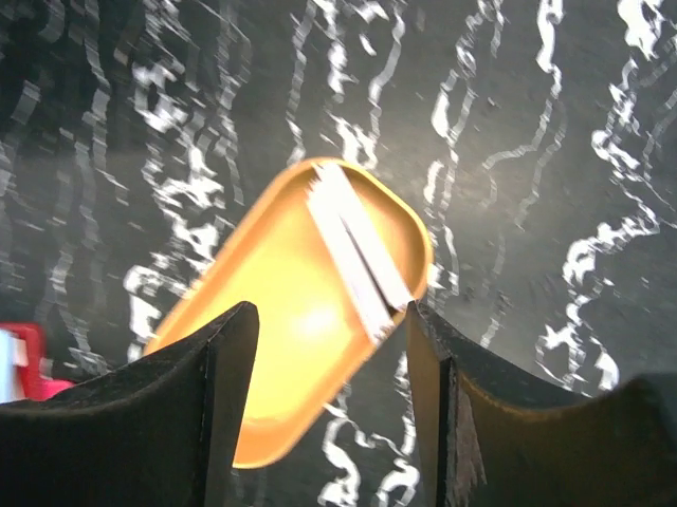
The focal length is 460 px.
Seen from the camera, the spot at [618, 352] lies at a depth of 28.5 centimeters.
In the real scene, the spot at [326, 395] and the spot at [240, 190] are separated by 14.1 centimeters, point to point.
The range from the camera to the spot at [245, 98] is 29.7 centimeters.
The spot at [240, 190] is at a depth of 30.2 centimeters.
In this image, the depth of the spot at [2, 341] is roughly 31.8 centimeters.
